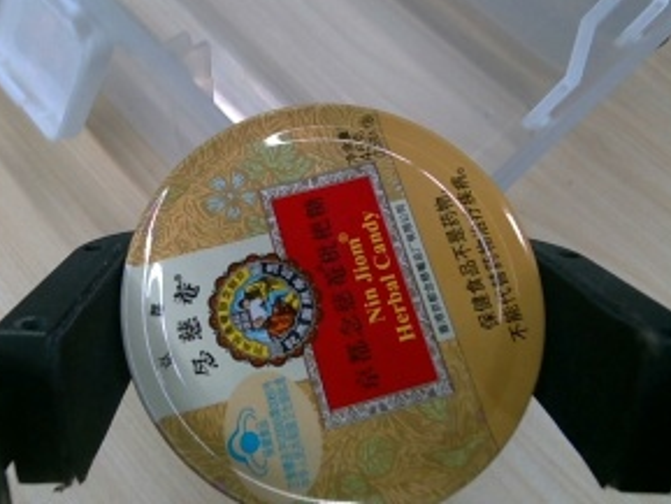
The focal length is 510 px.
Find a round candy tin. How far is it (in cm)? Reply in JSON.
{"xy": [335, 324], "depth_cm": 7.1}
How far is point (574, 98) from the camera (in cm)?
17.4
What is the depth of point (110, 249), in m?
0.084
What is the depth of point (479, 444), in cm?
6.7
